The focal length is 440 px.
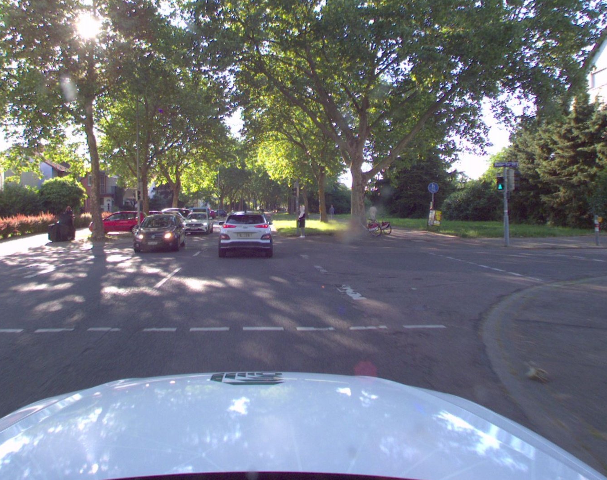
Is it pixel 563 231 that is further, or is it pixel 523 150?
pixel 523 150

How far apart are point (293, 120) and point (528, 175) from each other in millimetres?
17637

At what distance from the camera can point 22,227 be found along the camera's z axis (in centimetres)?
2510

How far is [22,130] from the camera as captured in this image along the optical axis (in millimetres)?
20885

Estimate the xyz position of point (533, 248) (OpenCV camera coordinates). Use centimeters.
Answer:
(880, 26, 1887)

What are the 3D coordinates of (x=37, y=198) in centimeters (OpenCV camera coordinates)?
(-2273, -340, 3413)

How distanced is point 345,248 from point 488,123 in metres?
17.1

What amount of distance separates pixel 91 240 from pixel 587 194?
28642 millimetres

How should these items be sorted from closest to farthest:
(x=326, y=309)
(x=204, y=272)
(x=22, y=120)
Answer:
(x=326, y=309), (x=204, y=272), (x=22, y=120)

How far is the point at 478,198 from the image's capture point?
44247mm

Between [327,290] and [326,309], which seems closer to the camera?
[326,309]

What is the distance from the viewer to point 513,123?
26396mm

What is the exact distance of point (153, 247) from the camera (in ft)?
52.6

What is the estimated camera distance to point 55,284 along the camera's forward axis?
357 inches

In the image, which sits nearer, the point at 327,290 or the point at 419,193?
the point at 327,290

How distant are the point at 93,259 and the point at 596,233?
2381 centimetres

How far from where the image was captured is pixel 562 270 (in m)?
12.3

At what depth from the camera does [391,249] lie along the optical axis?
18112 millimetres

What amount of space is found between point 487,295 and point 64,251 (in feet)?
52.4

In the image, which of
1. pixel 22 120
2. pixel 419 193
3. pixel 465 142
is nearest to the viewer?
pixel 22 120

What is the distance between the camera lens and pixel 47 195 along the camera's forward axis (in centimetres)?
3612

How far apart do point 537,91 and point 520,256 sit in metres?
9.46

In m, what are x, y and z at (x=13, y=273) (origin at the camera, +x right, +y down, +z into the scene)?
(-7.77, 0.91, 10.78)
